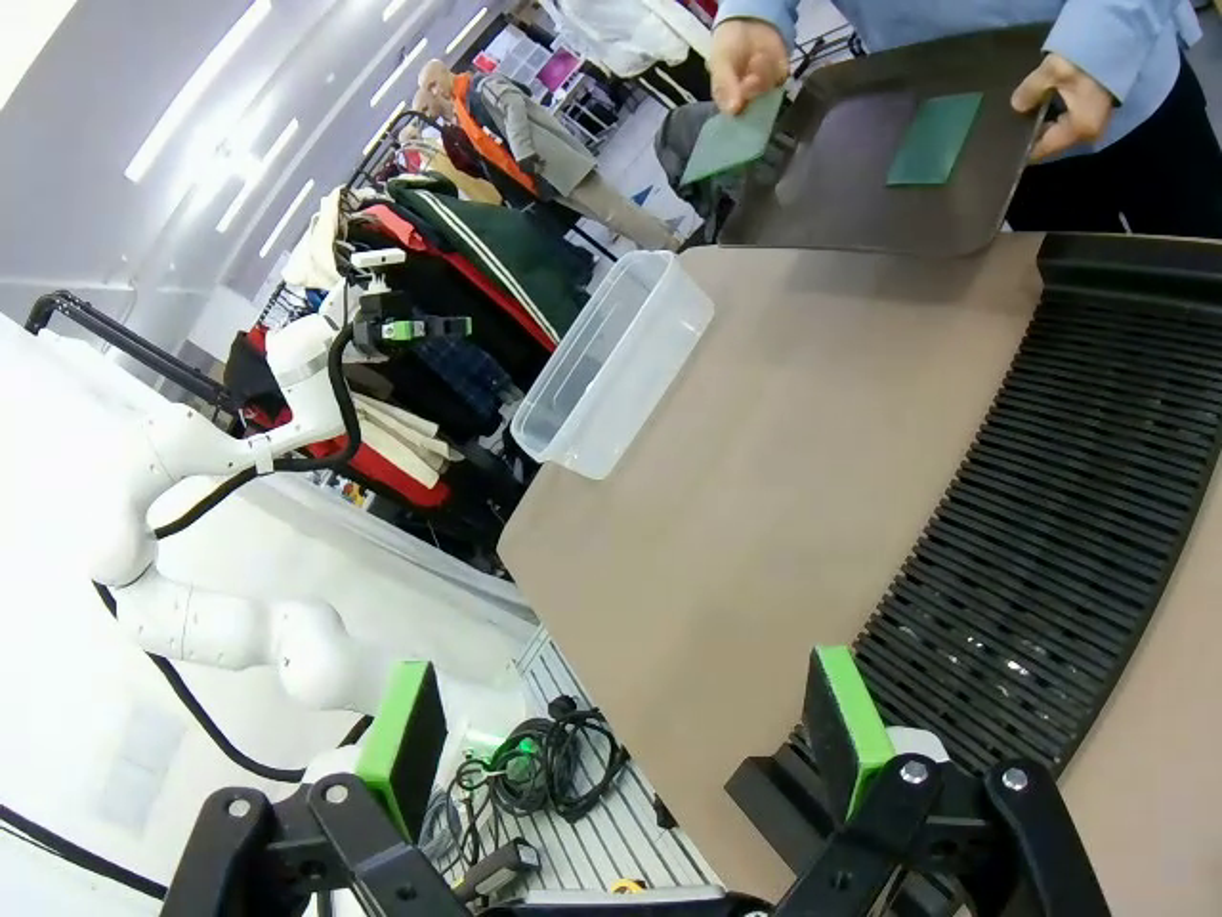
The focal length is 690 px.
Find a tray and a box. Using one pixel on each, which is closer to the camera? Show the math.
Tray: at (839, 174), depth ≈ 66.3 cm
Box: at (613, 362), depth ≈ 85.1 cm
Depths: 66.3 < 85.1
Answer: tray
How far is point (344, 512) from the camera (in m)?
2.22
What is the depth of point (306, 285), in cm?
190.5
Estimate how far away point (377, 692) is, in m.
0.92
